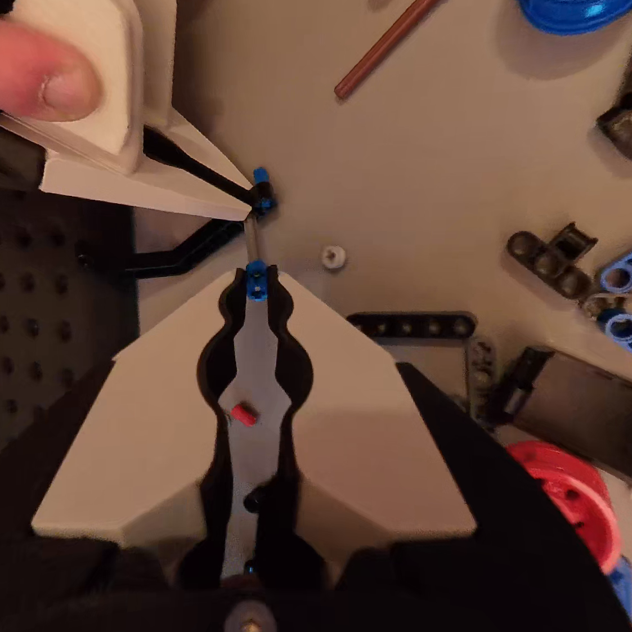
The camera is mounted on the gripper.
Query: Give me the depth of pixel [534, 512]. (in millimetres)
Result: 71 mm
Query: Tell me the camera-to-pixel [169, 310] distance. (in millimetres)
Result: 191 mm
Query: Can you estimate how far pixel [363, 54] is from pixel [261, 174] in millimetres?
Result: 49 mm
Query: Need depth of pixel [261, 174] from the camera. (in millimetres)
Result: 161 mm
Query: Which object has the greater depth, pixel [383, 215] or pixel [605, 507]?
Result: pixel [383, 215]
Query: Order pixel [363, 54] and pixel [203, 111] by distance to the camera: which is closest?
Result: pixel [363, 54]
